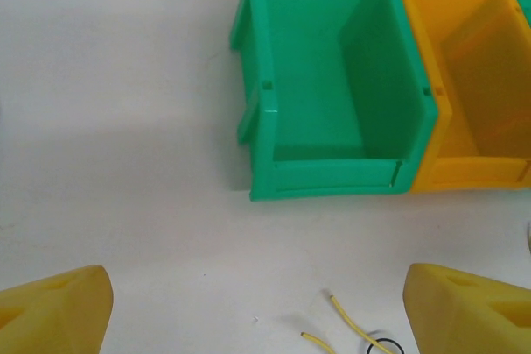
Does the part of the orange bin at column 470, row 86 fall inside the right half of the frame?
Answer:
Yes
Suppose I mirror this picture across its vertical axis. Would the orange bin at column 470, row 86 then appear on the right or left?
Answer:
Left
